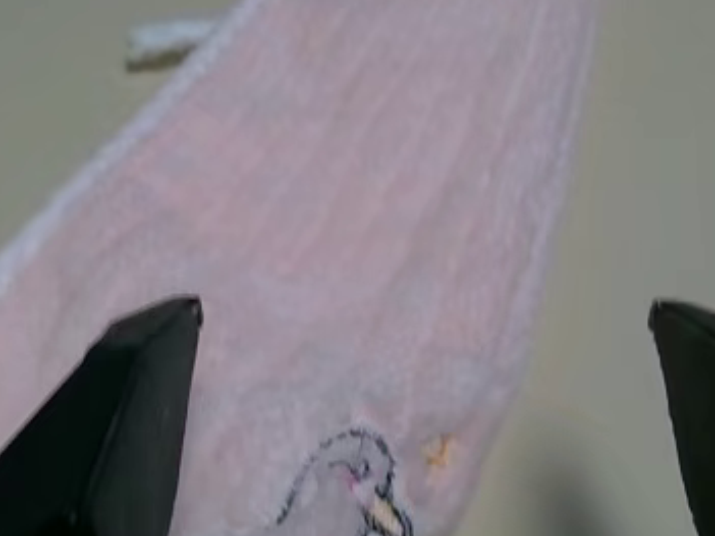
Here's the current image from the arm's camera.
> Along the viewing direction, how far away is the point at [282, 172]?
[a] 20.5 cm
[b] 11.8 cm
[a] 20.5 cm
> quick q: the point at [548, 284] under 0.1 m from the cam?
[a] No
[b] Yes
[a] No
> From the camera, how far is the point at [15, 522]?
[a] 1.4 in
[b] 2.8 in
[b] 2.8 in
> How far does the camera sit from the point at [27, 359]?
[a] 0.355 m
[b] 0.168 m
[b] 0.168 m
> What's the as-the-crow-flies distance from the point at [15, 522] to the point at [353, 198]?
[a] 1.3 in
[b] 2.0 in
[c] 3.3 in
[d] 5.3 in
[d] 5.3 in
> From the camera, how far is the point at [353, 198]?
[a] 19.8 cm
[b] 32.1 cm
[a] 19.8 cm
